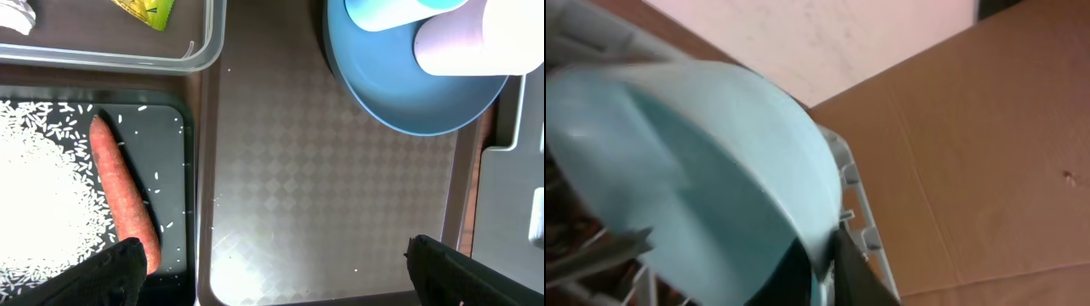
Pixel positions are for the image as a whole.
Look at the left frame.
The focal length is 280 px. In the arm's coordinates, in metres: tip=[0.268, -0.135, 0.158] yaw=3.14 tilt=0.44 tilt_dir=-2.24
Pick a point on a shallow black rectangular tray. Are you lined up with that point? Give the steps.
Shallow black rectangular tray: at (187, 169)
Going straight down, the gripper lands at: (222, 169)
Error right in the image ≈ -0.031 m
Error up in the image ≈ 0.001 m
Image right, in the arm's axes = (cos(yaw), sin(yaw)) = (cos(3.14), sin(3.14)) = (-1.000, 0.002)
Image up, in the arm's axes = (-sin(yaw), cos(yaw)) = (-0.002, -1.000)
Move = error right * image right + error up * image up = -0.031 * (-1.000, 0.002) + 0.001 * (-0.002, -1.000) = (0.031, -0.001) m
Target = tip + move = (0.268, -0.135) + (0.031, -0.001) = (0.299, -0.136) m
Length of the move = sqrt(0.031^2 + (-0.001)^2) = 0.031 m
Lined up (within 0.02 m)? 0.031 >= 0.02, so no
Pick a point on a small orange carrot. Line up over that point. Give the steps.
Small orange carrot: at (123, 204)
Going straight down, the gripper lands at: (222, 169)
Error right in the image ≈ -0.079 m
Error up in the image ≈ -0.021 m
Image right, in the arm's axes = (cos(yaw), sin(yaw)) = (cos(3.14), sin(3.14)) = (-1.000, 0.002)
Image up, in the arm's axes = (-sin(yaw), cos(yaw)) = (-0.002, -1.000)
Move = error right * image right + error up * image up = -0.079 * (-1.000, 0.002) + (-0.021) * (-0.002, -1.000) = (0.079, 0.021) m
Target = tip + move = (0.268, -0.135) + (0.079, 0.021) = (0.347, -0.114) m
Length of the move = sqrt(0.079^2 + 0.021^2) = 0.082 m
Lined up before the move (within 0.02 m)? 0.082 >= 0.02, so no
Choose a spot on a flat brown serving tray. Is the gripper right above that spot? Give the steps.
Flat brown serving tray: at (330, 196)
Going straight down, the gripper lands at: (222, 169)
Error right in the image ≈ 0.108 m
Error up in the image ≈ -0.031 m
Image right, in the arm's axes = (cos(yaw), sin(yaw)) = (cos(3.14), sin(3.14)) = (-1.000, 0.002)
Image up, in the arm's axes = (-sin(yaw), cos(yaw)) = (-0.002, -1.000)
Move = error right * image right + error up * image up = 0.108 * (-1.000, 0.002) + (-0.031) * (-0.002, -1.000) = (-0.108, 0.031) m
Target = tip + move = (0.268, -0.135) + (-0.108, 0.031) = (0.160, -0.104) m
Length of the move = sqrt((-0.108)^2 + 0.031^2) = 0.112 m
Lined up (within 0.02 m)? 0.112 >= 0.02, so no
